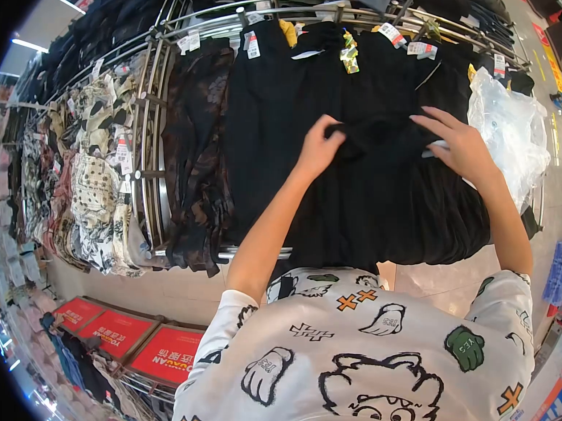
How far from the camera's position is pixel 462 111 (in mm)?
448

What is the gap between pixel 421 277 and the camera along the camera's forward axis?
138.0 cm

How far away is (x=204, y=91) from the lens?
1.954ft

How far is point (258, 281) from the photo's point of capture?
355 mm

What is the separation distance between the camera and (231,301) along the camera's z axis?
1.021 ft

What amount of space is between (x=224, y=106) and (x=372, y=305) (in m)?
0.644

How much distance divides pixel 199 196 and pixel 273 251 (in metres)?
0.377

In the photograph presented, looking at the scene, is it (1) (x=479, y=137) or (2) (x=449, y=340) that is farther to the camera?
(1) (x=479, y=137)

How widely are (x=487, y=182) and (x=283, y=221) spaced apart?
346mm

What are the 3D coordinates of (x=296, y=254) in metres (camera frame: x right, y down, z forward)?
(0.041, 0.117, 0.590)

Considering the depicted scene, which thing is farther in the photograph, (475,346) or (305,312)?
(305,312)

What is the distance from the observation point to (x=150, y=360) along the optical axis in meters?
1.027

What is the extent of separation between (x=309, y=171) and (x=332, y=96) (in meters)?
0.284

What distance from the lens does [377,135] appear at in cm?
52.5

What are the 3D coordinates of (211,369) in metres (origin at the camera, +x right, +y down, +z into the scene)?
(-0.090, 0.187, 0.206)

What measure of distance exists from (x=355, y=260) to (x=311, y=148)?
0.303 metres

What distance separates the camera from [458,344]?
0.557 feet

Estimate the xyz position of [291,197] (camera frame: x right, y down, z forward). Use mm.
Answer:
(18, -23, 390)

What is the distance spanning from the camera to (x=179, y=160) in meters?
0.633

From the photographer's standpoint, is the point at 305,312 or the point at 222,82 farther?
the point at 222,82

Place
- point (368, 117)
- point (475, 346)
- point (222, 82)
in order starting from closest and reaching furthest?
1. point (475, 346)
2. point (368, 117)
3. point (222, 82)

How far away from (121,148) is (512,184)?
50.43 inches

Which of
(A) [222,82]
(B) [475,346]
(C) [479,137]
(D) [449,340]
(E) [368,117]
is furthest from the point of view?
(A) [222,82]
